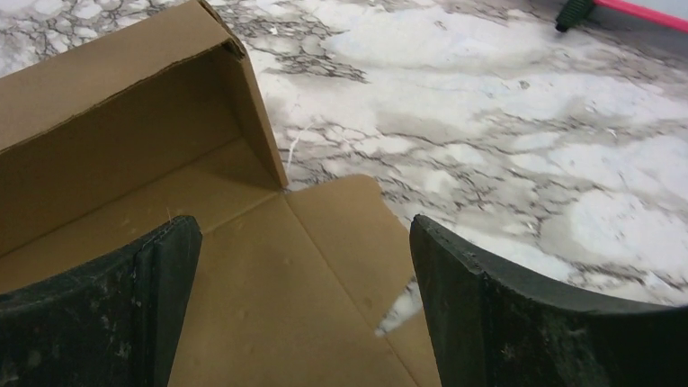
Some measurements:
Estimate the distance between the fingertips and the cardboard located at [113, 140].
=> 11cm.
